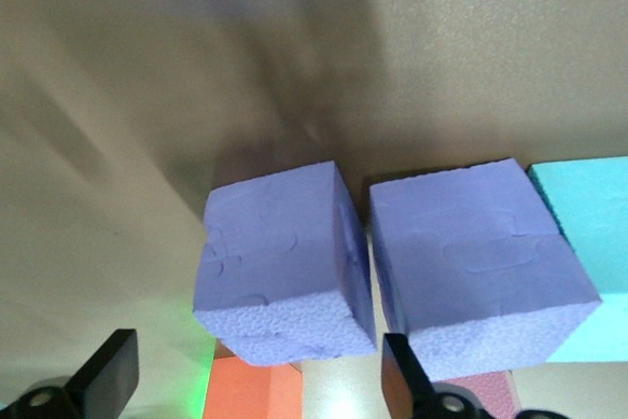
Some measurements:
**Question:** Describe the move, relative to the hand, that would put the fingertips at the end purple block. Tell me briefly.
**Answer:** Approximately 0.9 cm right, 4.0 cm up and 1.3 cm back.

